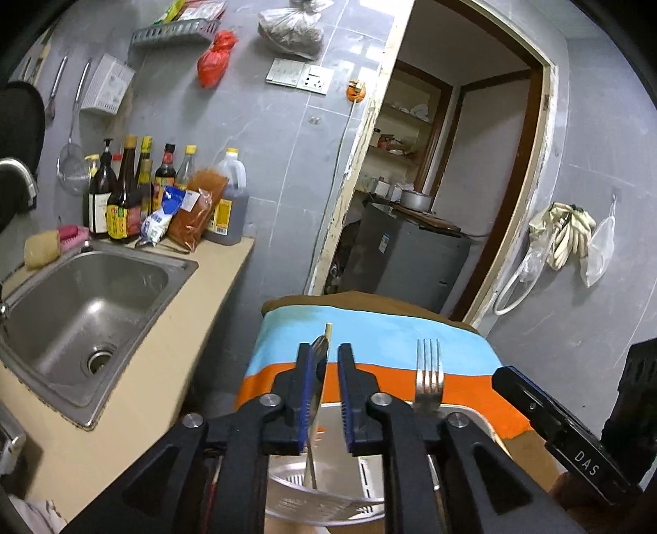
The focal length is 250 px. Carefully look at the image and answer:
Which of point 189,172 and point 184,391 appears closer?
point 184,391

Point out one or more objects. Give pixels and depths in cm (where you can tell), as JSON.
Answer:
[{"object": "chopstick", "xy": [327, 329]}, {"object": "spoon", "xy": [318, 353]}, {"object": "tabletop", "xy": [173, 349], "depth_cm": 28.9}, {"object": "steel sink", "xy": [82, 304]}]

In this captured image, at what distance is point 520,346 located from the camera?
783mm

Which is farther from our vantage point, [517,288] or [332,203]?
[517,288]

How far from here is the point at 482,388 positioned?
15.08 inches

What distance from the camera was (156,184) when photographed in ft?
1.788

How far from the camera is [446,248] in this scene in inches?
47.68

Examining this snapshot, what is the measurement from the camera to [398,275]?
1238 mm

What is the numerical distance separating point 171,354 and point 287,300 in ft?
0.825

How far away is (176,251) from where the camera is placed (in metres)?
0.523

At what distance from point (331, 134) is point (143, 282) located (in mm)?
602

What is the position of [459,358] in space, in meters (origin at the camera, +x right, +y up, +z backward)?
(0.274, -0.147, -0.446)

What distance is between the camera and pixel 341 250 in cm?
182.5

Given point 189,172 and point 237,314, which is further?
point 237,314

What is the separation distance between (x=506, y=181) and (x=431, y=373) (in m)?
1.350

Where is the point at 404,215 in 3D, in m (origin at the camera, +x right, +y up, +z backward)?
(0.440, 0.390, -1.312)

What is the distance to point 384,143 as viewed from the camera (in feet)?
5.782

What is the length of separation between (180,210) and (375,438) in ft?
2.103
